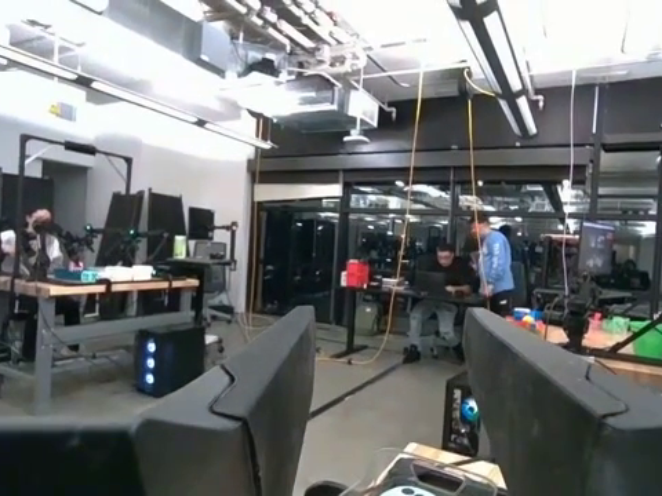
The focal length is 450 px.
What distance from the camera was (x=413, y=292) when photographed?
425.1 centimetres

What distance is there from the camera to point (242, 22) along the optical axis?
3.62 meters

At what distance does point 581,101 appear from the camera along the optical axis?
13.562 ft

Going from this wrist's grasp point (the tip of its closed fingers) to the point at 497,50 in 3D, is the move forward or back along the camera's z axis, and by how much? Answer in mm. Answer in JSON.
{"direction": "forward", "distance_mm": 2285}

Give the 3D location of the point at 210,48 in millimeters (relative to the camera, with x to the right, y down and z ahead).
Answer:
(-955, -1584, 3603)

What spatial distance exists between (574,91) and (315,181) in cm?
306.3

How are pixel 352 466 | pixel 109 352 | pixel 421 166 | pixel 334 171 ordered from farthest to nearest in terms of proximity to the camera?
1. pixel 334 171
2. pixel 421 166
3. pixel 109 352
4. pixel 352 466

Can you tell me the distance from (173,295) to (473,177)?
10.437 ft

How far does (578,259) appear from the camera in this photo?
2694 mm

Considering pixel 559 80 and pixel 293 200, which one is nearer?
pixel 559 80

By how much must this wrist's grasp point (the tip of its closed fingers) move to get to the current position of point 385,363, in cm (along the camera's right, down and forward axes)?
(52.7, 112.1, 428.9)

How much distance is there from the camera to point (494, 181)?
461.5 cm

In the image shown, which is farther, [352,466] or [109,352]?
[109,352]

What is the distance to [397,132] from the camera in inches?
200.60

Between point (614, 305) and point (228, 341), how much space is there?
373.1cm

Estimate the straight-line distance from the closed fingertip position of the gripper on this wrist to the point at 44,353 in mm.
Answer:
3526

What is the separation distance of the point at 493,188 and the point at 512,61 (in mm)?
2246

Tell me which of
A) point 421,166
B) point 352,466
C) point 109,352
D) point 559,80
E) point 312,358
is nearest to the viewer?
point 312,358

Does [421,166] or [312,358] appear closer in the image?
[312,358]

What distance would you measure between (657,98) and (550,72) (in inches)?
37.04

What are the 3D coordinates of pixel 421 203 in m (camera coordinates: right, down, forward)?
(1.030, -0.509, 5.043)

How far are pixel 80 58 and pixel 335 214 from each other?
3.04 m

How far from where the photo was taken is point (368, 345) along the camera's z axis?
4904 millimetres

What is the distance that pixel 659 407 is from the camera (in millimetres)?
58

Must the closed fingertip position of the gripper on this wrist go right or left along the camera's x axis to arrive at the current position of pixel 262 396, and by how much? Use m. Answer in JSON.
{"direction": "left", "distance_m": 0.026}

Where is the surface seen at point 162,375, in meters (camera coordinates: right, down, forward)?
(-1.280, 0.970, 3.444)

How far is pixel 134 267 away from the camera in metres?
3.68
